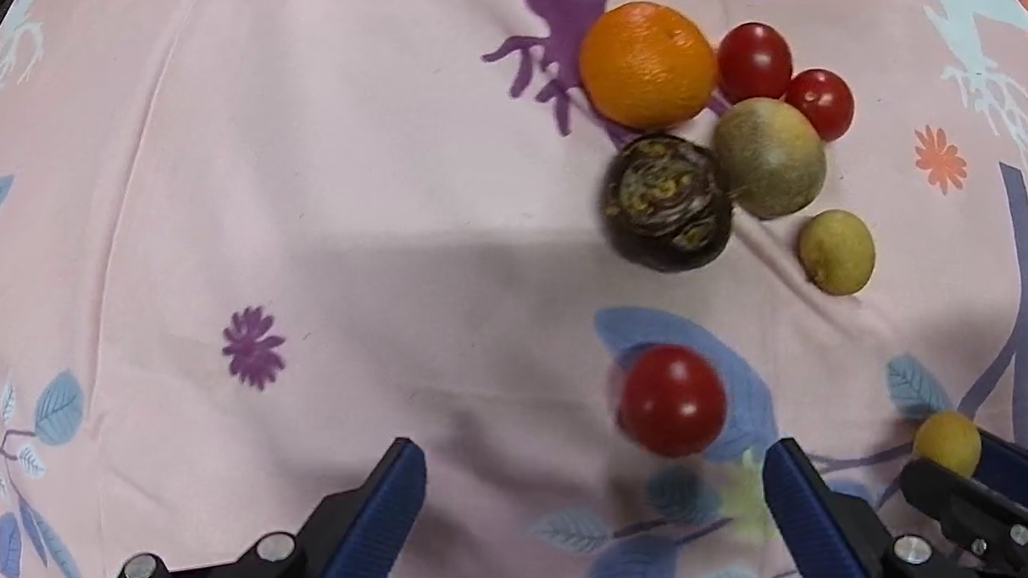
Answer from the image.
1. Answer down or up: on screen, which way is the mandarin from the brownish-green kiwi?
Up
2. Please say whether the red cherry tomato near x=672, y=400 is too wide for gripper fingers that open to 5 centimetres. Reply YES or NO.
NO
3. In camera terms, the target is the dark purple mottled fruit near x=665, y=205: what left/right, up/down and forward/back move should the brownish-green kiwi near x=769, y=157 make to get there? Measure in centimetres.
Left by 3.3 centimetres, down by 1.7 centimetres and forward by 0.0 centimetres
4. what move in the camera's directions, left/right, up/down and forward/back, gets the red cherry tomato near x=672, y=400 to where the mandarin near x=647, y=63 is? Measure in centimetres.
Left by 0.5 centimetres, up by 9.9 centimetres and forward by 0.7 centimetres
